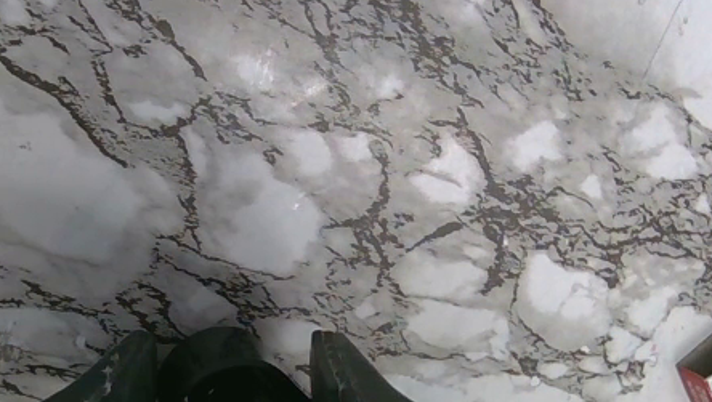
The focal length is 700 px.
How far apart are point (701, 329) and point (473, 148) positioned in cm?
11.0

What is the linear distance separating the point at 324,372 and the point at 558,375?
0.358 feet

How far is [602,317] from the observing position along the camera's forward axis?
0.670 ft

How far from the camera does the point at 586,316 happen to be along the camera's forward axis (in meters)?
0.20

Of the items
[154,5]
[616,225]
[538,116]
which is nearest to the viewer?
[154,5]

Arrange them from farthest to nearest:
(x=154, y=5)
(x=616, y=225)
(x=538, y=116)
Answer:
(x=616, y=225) → (x=538, y=116) → (x=154, y=5)

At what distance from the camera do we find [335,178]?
155 millimetres

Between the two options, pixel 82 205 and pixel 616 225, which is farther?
pixel 616 225

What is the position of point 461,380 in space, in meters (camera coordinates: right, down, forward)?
(0.028, 0.049, 0.189)

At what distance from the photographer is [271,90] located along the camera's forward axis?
0.14 m

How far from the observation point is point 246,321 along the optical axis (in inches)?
6.12

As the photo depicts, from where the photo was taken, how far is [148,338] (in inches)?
5.09

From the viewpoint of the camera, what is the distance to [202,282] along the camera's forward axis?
0.15 meters

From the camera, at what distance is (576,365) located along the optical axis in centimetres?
20.6

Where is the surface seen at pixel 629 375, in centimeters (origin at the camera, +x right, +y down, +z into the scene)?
(8.2, 5.3, 21.8)

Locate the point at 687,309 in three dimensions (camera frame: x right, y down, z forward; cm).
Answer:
(9.9, 3.3, 21.9)

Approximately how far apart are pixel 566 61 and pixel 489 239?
0.05 metres

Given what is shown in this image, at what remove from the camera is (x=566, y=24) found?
0.17 meters

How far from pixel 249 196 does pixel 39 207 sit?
43 millimetres

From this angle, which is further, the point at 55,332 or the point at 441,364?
the point at 441,364

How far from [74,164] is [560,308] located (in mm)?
134

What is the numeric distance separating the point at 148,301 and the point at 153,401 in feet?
0.08

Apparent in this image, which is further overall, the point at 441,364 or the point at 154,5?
the point at 441,364
